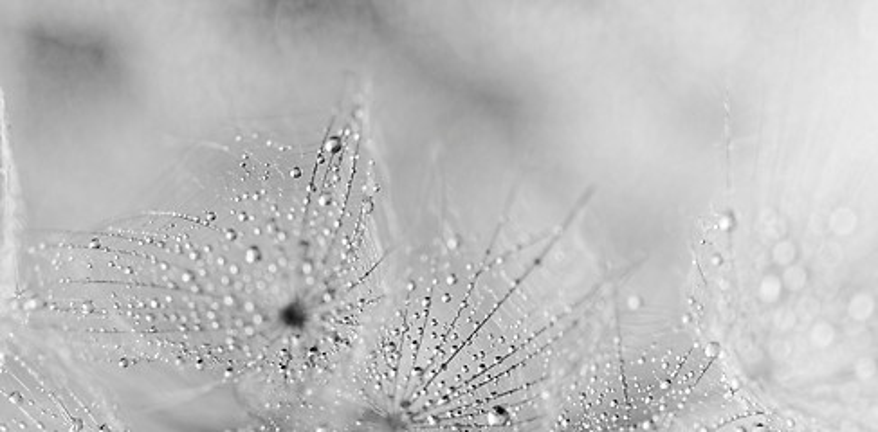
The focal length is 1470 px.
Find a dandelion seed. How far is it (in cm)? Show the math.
Location: (228, 267)
Edge pixels: (33, 324), (372, 220)
Apparent size = sqrt((372 - 33)^2 + (324 - 220)^2) = 355 px
Real size: about 1.2 cm
Depth = focal length * real size / apparent size = 1470 * 1.2 / 355 = 5.0 cm
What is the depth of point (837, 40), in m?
0.044
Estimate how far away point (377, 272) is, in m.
0.049
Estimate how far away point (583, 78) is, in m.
0.048
